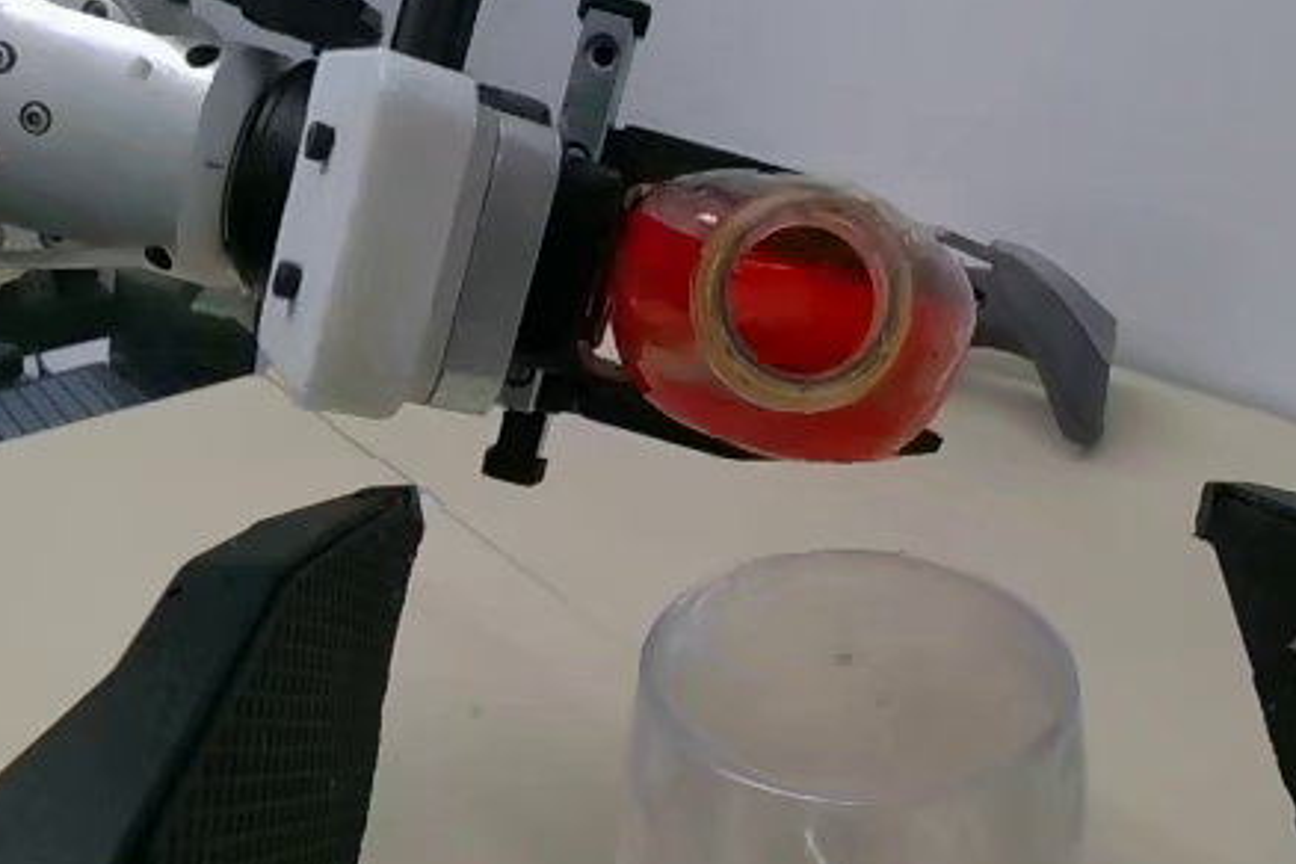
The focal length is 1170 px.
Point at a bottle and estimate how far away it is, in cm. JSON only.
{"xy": [844, 344], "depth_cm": 16.3}
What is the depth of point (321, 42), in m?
0.211
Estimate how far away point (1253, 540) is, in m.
0.095
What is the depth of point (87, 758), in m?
0.061
